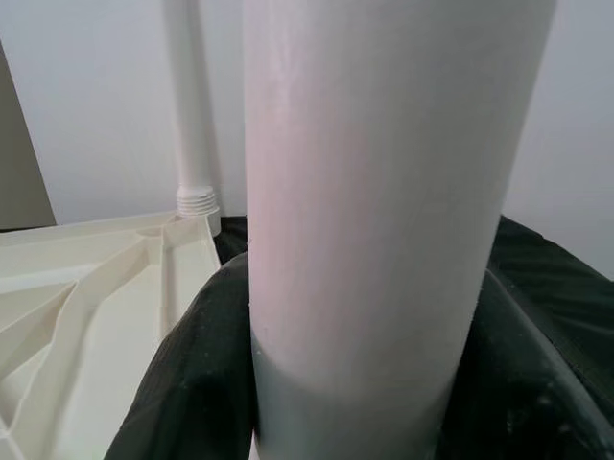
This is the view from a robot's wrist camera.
| camera-to-spot at pixel column 129, row 45 distance (m) | 0.428 |
| the spot at pixel column 116, row 183 distance to camera (m) | 0.462 |
| depth at the spot at pixel column 113, row 272 (m) | 0.451 |
| the spot at pixel column 562, row 255 camera distance (m) | 0.474 |
| more distant of the spot at pixel column 344, row 211 / the spot at pixel column 164, row 178 | spot at pixel column 164, row 178 |
| the spot at pixel column 42, row 333 camera range (m) | 0.346 |
| line length the spot at pixel column 116, row 183 to the spot at pixel column 344, row 211 (m) | 0.474 |
